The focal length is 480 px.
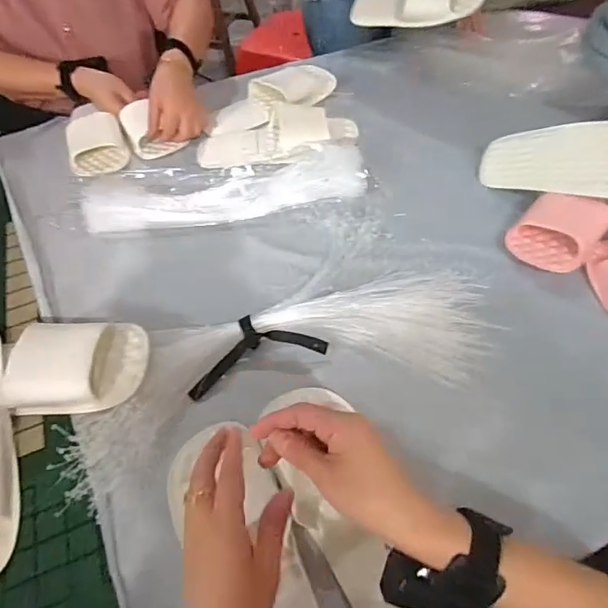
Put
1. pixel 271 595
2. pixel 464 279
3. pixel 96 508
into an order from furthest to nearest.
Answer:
pixel 464 279 → pixel 96 508 → pixel 271 595

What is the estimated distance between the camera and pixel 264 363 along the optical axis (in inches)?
21.74

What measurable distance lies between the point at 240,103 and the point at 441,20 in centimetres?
37.6

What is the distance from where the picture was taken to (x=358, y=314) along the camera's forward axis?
0.570m

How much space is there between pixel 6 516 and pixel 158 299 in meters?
0.288

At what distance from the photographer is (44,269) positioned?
2.159ft

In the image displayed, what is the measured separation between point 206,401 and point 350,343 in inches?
6.78

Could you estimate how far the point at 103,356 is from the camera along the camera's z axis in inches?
21.45

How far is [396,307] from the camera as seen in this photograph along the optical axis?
0.578 metres

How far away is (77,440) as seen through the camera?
1.659 feet

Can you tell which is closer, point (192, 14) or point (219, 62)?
point (192, 14)

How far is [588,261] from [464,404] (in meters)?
0.279

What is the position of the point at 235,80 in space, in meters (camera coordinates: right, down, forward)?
(-0.139, -0.457, 0.959)

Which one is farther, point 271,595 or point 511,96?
point 511,96

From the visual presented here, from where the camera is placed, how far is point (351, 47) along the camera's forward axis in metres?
1.043

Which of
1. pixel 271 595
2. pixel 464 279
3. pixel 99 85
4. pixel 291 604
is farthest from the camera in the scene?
pixel 99 85

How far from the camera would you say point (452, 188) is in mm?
759

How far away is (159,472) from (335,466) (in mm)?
230

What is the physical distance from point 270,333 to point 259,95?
1.815 ft

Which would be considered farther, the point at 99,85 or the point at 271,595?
the point at 99,85

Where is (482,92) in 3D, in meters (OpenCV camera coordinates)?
(0.346, -0.411, 0.911)

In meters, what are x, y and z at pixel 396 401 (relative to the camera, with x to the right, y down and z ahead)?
(0.100, 0.106, 0.525)

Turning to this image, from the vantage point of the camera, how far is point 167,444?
1.618 feet
